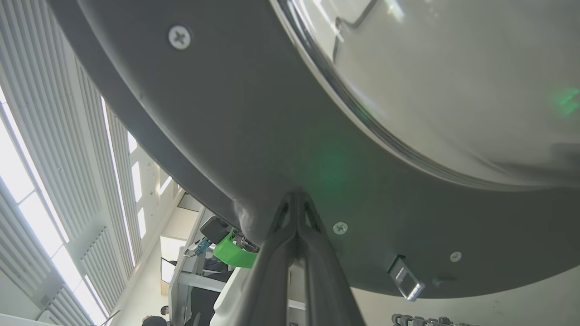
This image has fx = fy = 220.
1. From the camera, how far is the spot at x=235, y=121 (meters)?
0.092 meters.
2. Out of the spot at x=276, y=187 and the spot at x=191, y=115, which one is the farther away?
The spot at x=276, y=187.
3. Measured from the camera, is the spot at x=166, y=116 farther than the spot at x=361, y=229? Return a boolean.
False
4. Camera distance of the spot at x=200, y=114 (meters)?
0.089 meters.
